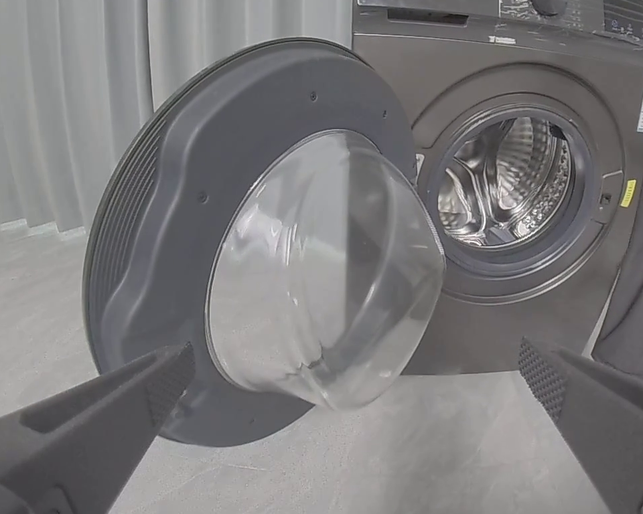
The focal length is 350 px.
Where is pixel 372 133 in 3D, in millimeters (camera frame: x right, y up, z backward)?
(56, 136, -367)

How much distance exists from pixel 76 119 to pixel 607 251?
5.262 feet

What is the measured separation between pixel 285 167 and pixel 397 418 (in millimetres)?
641

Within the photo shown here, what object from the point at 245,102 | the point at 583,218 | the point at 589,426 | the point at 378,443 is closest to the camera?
the point at 589,426

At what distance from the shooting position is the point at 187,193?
0.224 m

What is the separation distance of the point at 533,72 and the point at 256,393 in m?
0.583

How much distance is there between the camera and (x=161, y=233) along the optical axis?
22.3 centimetres

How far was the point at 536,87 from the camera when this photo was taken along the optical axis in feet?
1.450

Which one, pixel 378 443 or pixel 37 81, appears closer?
pixel 378 443

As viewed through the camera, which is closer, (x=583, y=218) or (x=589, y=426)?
(x=589, y=426)

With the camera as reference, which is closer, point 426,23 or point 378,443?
point 426,23

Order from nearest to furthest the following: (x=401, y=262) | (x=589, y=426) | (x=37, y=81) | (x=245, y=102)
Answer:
(x=589, y=426), (x=245, y=102), (x=401, y=262), (x=37, y=81)

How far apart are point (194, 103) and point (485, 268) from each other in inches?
23.32

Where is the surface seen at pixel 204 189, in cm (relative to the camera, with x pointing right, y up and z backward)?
(-8.2, 4.5, -23.3)

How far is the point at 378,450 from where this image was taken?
664mm

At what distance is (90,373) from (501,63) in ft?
3.614

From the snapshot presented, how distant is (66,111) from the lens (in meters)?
1.012

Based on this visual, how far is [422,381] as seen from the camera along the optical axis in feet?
2.633

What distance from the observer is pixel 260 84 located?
23.0 centimetres

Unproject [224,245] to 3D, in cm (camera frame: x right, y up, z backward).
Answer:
(-7.4, 0.7, -26.6)

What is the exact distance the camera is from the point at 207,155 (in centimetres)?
22.3

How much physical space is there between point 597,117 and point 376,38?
1.341 feet

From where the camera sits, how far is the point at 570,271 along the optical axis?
614 millimetres
